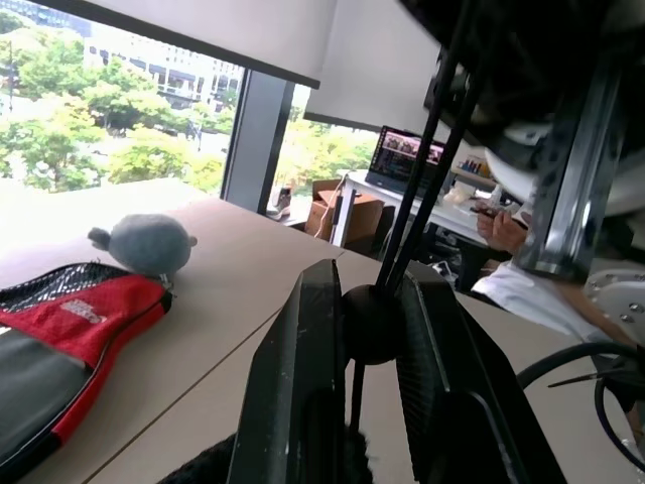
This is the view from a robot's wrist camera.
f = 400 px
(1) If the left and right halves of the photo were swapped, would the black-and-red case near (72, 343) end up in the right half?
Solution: yes
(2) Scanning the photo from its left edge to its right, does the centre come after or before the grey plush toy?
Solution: after
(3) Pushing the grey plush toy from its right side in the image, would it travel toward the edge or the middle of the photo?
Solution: the edge
